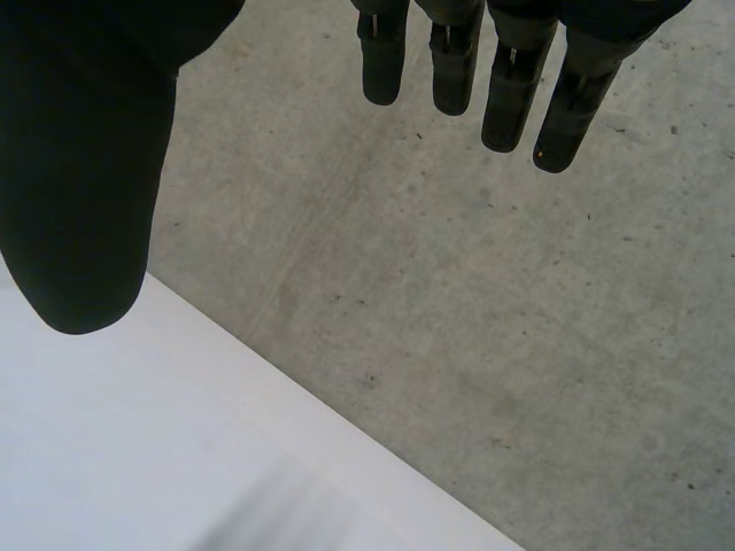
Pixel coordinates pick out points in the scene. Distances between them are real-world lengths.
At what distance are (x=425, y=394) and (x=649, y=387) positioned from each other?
0.998 ft

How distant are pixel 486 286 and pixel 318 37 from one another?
46.5cm

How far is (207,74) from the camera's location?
2.478 ft

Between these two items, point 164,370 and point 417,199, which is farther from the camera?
point 417,199

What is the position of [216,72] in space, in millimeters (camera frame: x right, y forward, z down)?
(-245, 751, -332)

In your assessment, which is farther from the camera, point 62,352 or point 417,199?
point 417,199

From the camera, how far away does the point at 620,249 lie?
61.2cm

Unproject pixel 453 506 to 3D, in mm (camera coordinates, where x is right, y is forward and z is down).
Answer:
(129, 646, 338)

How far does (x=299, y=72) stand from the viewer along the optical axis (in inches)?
28.19

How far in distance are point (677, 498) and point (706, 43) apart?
1.976 feet

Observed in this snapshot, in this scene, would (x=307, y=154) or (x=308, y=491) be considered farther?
(x=307, y=154)

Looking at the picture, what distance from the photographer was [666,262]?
0.599m

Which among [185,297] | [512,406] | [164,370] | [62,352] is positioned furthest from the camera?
[185,297]

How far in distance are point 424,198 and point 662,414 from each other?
0.440 m

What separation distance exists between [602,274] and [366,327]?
34.3cm

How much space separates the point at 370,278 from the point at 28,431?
1.482ft

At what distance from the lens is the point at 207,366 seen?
0.616 metres

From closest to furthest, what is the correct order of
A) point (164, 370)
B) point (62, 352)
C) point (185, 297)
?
point (62, 352) → point (164, 370) → point (185, 297)

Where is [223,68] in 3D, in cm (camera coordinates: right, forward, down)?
(-23.3, 74.8, -33.8)

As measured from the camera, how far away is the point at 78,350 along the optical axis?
49.5cm

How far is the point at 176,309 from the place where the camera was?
0.719 metres

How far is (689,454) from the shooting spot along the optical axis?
1.958 ft

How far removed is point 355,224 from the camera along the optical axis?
2.297 feet
